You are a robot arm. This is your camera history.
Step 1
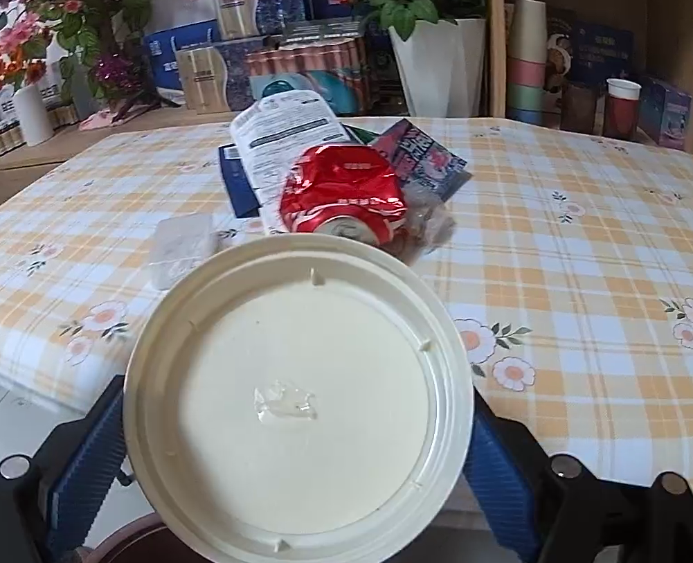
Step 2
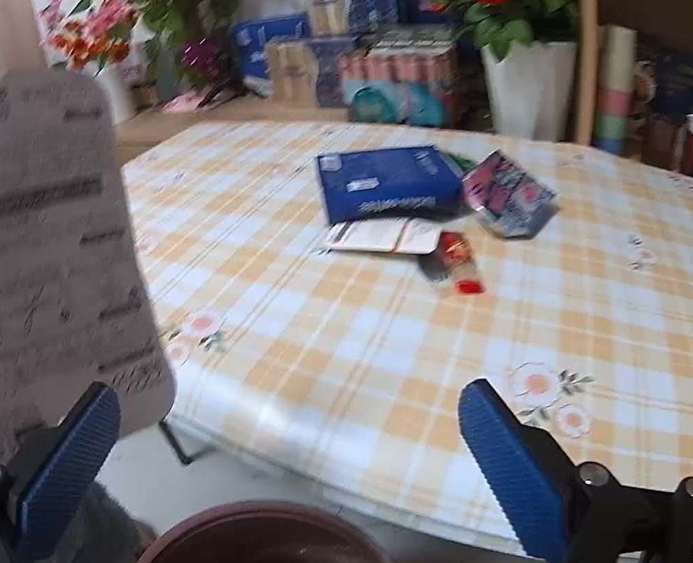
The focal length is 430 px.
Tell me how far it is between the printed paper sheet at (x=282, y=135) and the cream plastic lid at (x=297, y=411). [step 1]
around 34.7 centimetres
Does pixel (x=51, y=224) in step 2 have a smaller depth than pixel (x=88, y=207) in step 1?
yes
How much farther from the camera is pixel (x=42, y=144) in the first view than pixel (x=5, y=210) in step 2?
90.2 centimetres
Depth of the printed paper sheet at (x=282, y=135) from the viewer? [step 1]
around 40.2 centimetres
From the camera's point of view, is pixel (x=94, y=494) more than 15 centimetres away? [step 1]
no
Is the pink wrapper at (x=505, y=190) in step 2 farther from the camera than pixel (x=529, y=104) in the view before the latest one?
no
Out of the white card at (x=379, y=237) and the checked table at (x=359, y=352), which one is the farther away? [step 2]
the white card
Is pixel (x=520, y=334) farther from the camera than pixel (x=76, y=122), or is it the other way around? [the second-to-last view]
pixel (x=76, y=122)
